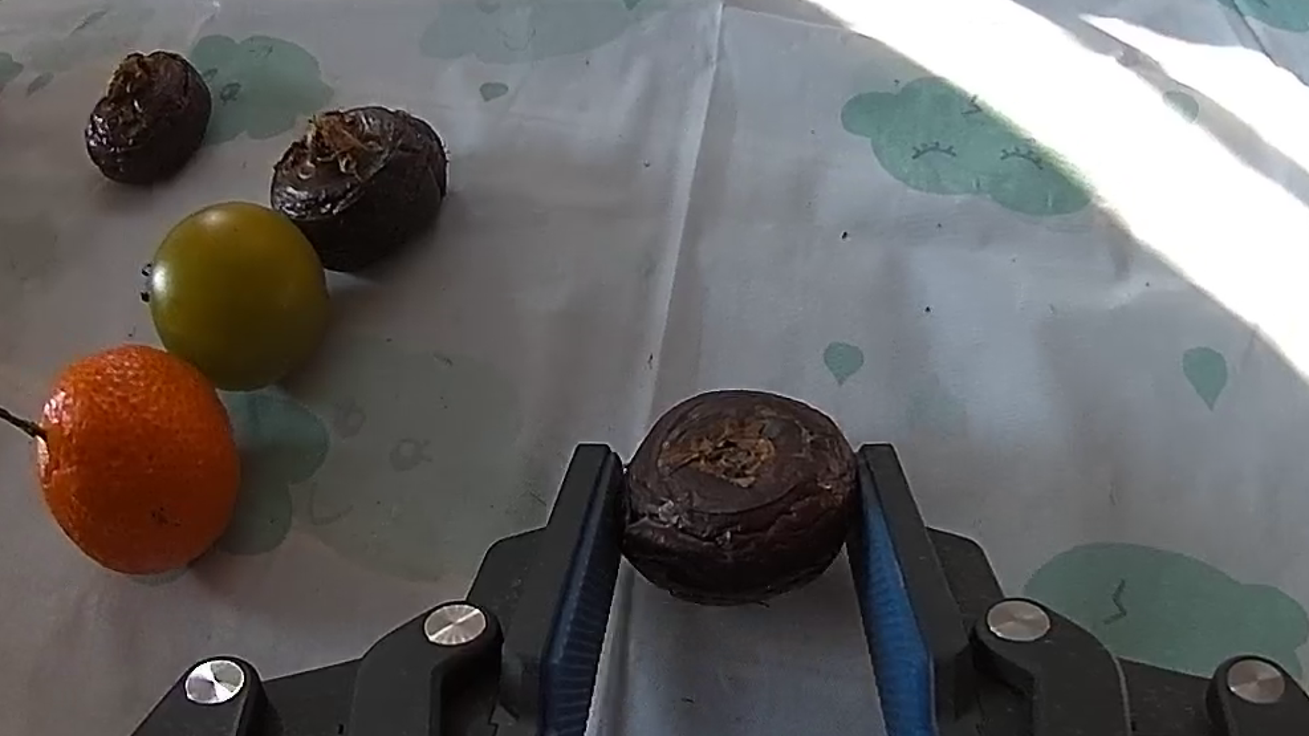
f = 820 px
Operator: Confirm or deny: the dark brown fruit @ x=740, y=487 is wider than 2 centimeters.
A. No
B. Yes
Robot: B
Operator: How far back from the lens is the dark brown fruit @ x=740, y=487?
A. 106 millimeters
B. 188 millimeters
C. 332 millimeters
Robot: A
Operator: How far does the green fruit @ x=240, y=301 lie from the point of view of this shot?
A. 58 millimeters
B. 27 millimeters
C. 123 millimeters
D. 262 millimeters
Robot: C
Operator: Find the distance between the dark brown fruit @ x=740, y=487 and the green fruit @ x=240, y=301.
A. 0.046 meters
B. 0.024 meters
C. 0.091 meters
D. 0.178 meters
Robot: C
